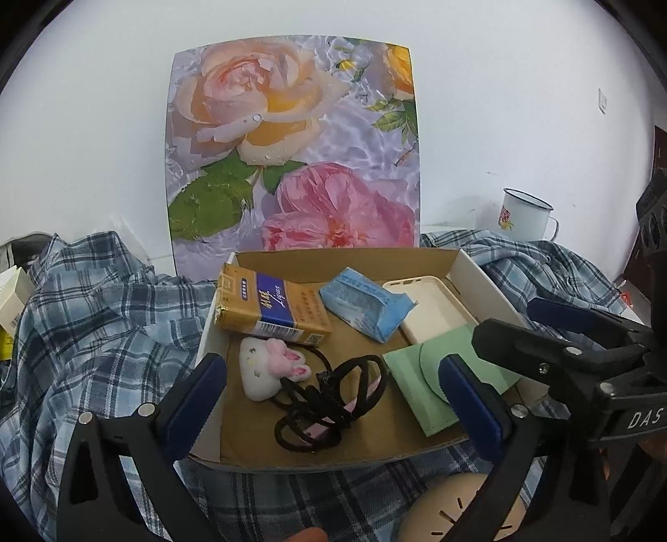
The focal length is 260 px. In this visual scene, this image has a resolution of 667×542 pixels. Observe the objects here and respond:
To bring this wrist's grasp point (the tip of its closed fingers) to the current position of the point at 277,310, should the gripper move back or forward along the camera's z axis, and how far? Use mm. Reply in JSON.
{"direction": "forward", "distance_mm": 43}

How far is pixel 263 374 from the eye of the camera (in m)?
0.149

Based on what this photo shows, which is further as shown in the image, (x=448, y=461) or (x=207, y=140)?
(x=207, y=140)

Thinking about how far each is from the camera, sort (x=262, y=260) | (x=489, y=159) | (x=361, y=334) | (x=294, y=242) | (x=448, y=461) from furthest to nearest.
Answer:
(x=489, y=159)
(x=294, y=242)
(x=262, y=260)
(x=361, y=334)
(x=448, y=461)

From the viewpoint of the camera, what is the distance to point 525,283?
0.776ft

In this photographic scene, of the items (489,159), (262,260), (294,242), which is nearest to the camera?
(262,260)

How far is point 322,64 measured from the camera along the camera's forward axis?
21.5cm

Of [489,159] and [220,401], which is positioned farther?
[489,159]

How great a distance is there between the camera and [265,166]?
24.4 cm

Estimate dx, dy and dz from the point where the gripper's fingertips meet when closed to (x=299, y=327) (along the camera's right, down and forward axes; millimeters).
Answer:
(-23, -3, 44)

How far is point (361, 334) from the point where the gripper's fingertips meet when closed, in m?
0.082

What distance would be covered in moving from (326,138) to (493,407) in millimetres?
273

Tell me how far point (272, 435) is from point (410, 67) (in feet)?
1.321

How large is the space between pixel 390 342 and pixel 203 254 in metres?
0.214

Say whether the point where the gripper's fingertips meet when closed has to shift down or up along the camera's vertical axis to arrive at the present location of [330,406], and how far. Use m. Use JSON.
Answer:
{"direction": "down", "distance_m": 0.041}

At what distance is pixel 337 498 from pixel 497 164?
0.581 m

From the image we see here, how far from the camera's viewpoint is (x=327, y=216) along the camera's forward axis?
0.274m

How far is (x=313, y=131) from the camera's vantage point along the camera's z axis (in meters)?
0.241

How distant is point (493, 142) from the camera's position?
0.382m

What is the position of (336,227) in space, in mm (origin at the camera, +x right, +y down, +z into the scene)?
(4, -59, 280)

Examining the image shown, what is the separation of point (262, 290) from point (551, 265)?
0.455 meters

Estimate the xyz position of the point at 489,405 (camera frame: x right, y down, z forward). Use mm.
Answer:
(52, 42, 67)

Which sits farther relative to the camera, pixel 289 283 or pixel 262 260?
pixel 262 260

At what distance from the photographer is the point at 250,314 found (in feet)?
0.510

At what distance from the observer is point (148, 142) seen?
0.239m

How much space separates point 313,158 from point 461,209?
33.5 cm

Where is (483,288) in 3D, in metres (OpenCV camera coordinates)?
(0.146, 0.007, 0.218)
